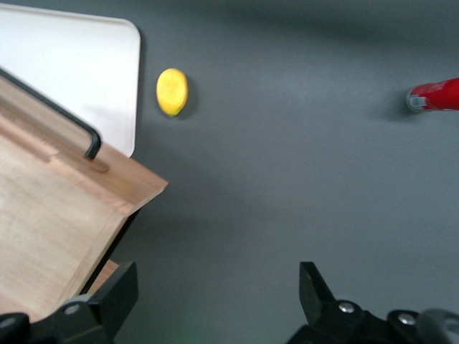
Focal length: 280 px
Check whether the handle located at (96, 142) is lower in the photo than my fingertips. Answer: No.
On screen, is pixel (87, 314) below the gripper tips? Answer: Yes.
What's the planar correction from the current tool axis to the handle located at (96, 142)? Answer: It's 5.6 inches left and 2.6 inches up in the gripper's frame.
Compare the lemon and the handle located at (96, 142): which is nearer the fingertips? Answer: The answer is the handle.
